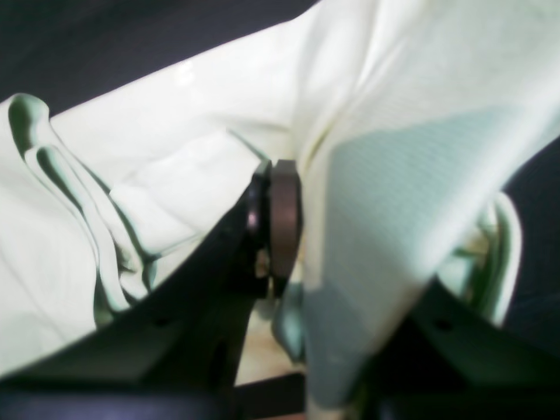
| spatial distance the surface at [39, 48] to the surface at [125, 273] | 14.4 centimeters |
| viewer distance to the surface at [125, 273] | 21.0 centimeters |
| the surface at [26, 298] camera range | 23.3 centimeters |
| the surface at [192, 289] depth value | 6.9 centimeters |
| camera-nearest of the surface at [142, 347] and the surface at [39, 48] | the surface at [142, 347] |
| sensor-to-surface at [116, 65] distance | 19.0 centimeters |
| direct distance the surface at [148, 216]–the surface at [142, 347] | 16.2 centimeters |
